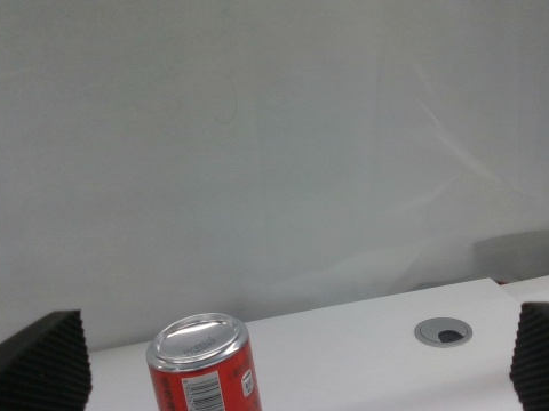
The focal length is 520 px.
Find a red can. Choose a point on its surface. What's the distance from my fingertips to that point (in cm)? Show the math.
Where the fingertips would meet: at (309, 347), depth ≈ 11.9 cm
Red can: at (205, 365), depth ≈ 26.4 cm
Forward = object depth − fingertip depth = 26.4 − 11.9 = 14.5 cm
Right of the fingertips ≈ -4.4 cm
Down from the fingertips ≈ 4.9 cm
Total distance = √(forward² + right² + down²) = √(14.5² + (-4.4)² + 4.9²) = 15.9 cm
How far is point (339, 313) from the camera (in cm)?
60.1
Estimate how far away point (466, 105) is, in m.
0.637
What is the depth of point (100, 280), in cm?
59.0
